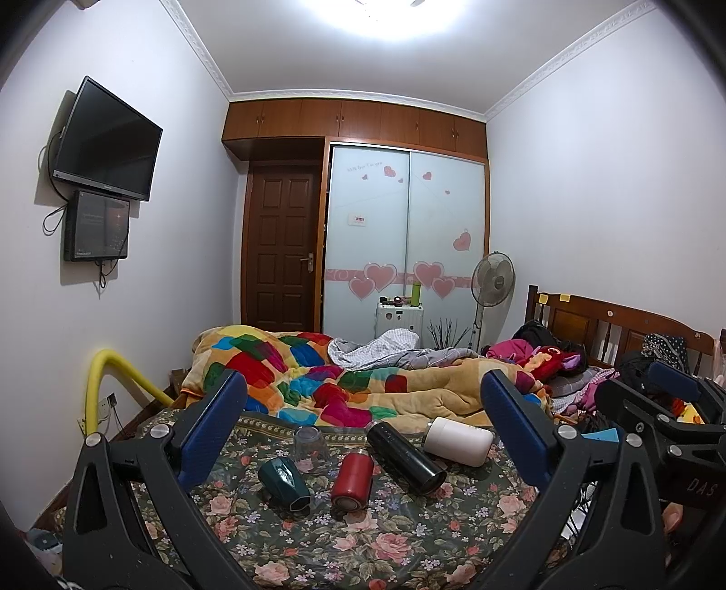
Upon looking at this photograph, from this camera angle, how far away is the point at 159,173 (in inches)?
48.95

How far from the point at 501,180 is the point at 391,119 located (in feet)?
3.663

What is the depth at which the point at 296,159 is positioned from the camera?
269.9 cm

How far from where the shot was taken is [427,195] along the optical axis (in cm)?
229.9

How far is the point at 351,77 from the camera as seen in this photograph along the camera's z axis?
71.29 inches

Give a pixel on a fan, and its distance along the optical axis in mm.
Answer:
[493,276], 1887 mm

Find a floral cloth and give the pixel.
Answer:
[363, 540]

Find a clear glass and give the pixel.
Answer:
[307,442]

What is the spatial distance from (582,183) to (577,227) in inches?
10.49

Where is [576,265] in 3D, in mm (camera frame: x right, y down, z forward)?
(1225, -157, 1257)

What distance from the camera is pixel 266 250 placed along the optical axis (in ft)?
9.221

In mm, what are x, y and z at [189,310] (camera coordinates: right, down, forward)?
(-1336, 135, 1840)

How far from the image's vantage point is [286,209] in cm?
277.7

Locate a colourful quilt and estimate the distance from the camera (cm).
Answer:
[318, 377], 100.5 cm

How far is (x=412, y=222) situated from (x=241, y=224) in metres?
1.786

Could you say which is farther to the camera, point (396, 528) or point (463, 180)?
point (463, 180)

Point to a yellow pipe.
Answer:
(93, 385)

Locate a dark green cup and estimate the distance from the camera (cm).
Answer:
(284,480), 35.7 cm

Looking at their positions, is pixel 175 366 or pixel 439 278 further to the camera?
pixel 439 278

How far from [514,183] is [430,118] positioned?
997 mm

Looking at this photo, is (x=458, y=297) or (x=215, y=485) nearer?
(x=215, y=485)

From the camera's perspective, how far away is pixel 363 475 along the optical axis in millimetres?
395

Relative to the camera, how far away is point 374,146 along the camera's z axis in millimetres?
2186
